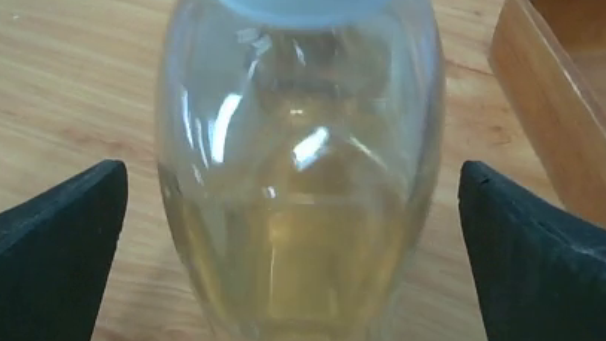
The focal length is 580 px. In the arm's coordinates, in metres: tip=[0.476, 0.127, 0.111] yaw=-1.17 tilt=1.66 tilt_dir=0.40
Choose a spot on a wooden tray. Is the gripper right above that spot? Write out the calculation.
Wooden tray: at (596, 61)
Spot straight below the gripper: (292, 331)
Error right in the picture ~ 0.160 m
Error up in the picture ~ 0.144 m
Picture right, in the arm's axes = (cos(yaw), sin(yaw)) = (cos(-1.17), sin(-1.17)) = (0.390, -0.921)
Picture up, in the arm's axes = (-sin(yaw), cos(yaw)) = (0.921, 0.390)
Move = error right * picture right + error up * picture up = 0.160 * (0.390, -0.921) + 0.144 * (0.921, 0.390) = (0.195, -0.091) m
Target = tip + move = (0.476, 0.127) + (0.195, -0.091) = (0.671, 0.036) m
Distance to move = sqrt(0.195**2 + (-0.091)**2) = 0.215 m
Lined up (within 0.02 m)? 0.215 >= 0.02, so no
